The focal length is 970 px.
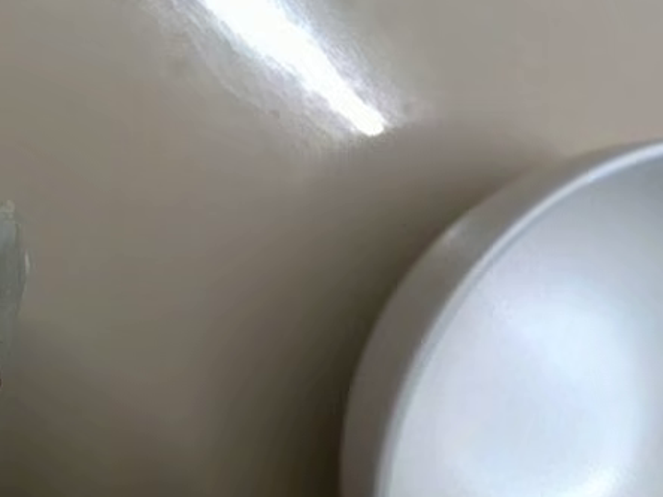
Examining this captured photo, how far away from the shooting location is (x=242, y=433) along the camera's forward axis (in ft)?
0.68

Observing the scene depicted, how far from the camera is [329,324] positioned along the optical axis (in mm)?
210

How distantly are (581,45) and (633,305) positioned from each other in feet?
0.20

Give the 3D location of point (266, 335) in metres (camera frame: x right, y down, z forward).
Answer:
(-0.014, 0.019, 0.205)

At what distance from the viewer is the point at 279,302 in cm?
20.6

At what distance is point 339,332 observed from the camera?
21.1cm

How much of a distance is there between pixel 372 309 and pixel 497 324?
0.03 m

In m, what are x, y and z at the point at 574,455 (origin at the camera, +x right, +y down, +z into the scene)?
(0.052, 0.045, 0.210)

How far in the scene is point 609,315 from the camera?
0.21 m

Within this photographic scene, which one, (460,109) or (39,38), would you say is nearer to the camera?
(39,38)

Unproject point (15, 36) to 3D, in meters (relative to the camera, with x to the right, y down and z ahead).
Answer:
(-0.058, -0.039, 0.179)

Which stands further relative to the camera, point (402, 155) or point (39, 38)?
point (402, 155)

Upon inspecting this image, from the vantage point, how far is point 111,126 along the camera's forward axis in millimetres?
187

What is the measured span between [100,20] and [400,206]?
0.07m

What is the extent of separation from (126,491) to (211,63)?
0.09m

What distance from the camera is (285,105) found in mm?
199

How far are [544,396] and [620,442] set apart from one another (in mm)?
20

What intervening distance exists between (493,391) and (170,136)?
0.277 ft

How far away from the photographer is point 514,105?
218mm

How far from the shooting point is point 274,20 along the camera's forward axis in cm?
19.5
